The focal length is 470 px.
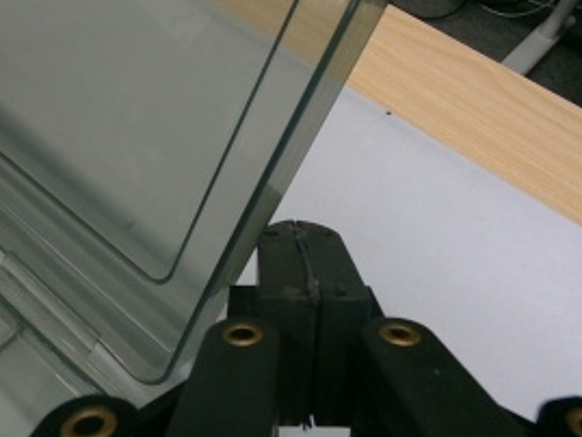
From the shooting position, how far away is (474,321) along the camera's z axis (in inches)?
6.08

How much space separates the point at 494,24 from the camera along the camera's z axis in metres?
1.382

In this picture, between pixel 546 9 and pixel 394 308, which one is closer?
pixel 394 308

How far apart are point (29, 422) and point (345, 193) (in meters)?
0.124

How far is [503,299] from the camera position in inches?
6.31

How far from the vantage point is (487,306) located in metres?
0.158

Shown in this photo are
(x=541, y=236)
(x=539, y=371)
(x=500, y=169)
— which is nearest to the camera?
(x=539, y=371)

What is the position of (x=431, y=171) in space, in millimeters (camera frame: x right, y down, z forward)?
(54, -18, 187)

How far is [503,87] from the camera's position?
0.835ft

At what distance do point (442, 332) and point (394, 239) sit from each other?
35 mm

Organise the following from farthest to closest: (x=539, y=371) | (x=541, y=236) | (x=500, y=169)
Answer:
(x=500, y=169) > (x=541, y=236) > (x=539, y=371)

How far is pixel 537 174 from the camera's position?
0.224 metres

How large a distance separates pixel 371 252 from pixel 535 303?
5.6 cm

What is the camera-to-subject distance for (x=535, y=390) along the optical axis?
0.475 feet

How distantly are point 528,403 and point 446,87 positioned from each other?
162mm

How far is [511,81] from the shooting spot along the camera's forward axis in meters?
0.259

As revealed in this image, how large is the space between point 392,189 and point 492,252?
0.041 m

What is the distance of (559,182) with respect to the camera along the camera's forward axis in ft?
0.731

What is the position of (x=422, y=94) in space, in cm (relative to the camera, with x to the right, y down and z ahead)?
(6.6, -6.2, 24.3)

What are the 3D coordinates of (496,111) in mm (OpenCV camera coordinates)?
(101, -53, 243)

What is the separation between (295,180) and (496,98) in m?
0.135

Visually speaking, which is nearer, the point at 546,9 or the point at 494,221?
the point at 494,221

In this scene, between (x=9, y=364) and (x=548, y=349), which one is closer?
(x=9, y=364)
